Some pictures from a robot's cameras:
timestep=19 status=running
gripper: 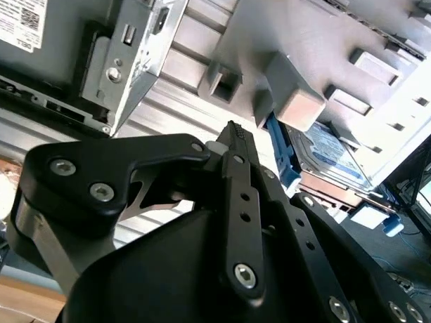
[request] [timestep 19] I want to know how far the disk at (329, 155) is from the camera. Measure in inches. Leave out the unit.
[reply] 10.6
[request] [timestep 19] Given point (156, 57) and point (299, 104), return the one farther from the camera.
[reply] point (156, 57)
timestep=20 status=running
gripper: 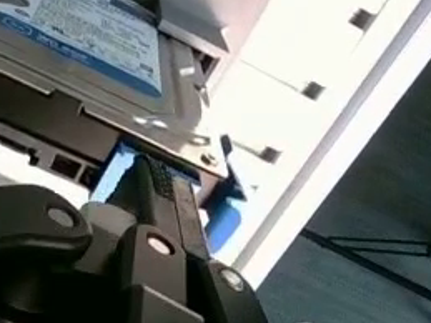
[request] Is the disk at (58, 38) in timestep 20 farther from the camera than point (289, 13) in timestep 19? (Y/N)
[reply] N
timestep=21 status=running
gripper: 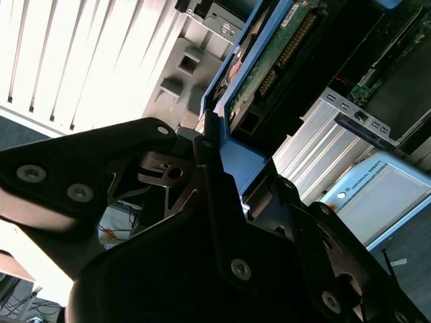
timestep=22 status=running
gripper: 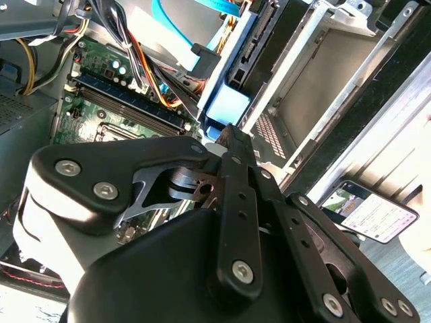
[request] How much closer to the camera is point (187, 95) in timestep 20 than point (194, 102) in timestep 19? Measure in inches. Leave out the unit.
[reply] 5.0
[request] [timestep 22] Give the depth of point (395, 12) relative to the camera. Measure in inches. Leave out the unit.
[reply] 5.8
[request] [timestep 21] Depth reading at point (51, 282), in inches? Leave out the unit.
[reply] 2.6
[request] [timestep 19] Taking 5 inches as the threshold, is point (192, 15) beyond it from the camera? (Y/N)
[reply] Y
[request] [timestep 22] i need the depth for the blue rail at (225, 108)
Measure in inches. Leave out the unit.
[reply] 7.5
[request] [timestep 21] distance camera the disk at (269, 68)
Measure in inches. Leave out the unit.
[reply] 4.9
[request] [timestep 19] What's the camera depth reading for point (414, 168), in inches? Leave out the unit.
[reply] 49.2
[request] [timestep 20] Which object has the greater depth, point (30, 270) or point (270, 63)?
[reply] point (270, 63)
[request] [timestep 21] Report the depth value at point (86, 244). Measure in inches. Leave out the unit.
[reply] 2.7
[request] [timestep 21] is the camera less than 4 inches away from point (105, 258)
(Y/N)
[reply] Y
